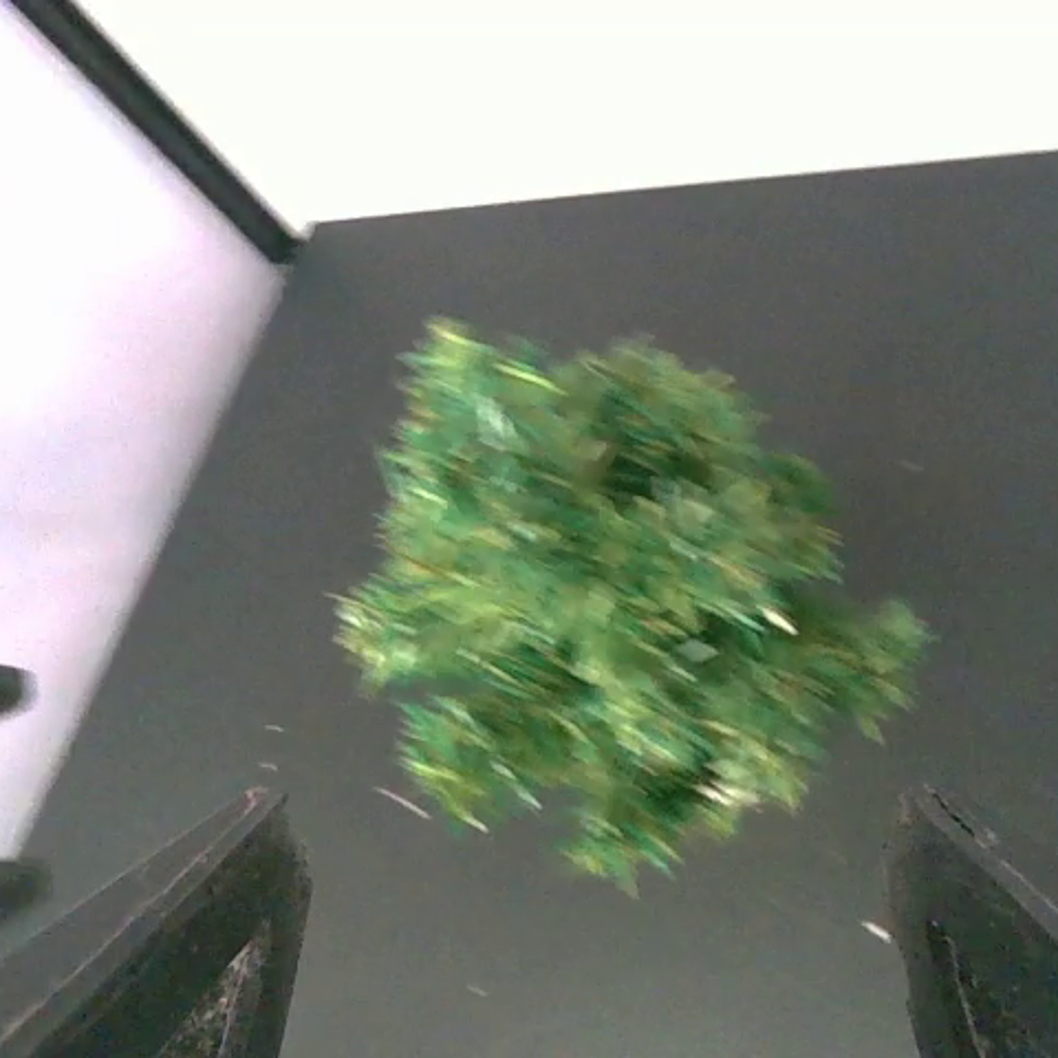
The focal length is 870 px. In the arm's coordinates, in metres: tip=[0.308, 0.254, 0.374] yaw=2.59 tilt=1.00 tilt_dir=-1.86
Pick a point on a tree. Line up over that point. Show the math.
Tree: pixel (611, 611)
Where the gripper would land: (888, 956)
Gap right in the picture ≈ -0.045 m
Gap up in the picture ≈ 0.084 m
Picture right, in the arm's axes = (cos(yaw), sin(yaw)) = (cos(2.59), sin(2.59)) = (-0.852, 0.524)
Picture up, in the arm's axes = (-sin(yaw), cos(yaw)) = (-0.524, -0.852)
Move = gap right · picture right + gap up · picture up = -0.045 · (-0.852, 0.524) + 0.084 · (-0.524, -0.852) = (-0.006, -0.095) m
Goal = tip + move = (0.308, 0.254) + (-0.006, -0.095) = (0.302, 0.159) m
Length of the move = √((-0.006)² + (-0.095)²) = 0.095 m
Lined up already (within 0.02 m)? 0.095 ≥ 0.02, so no
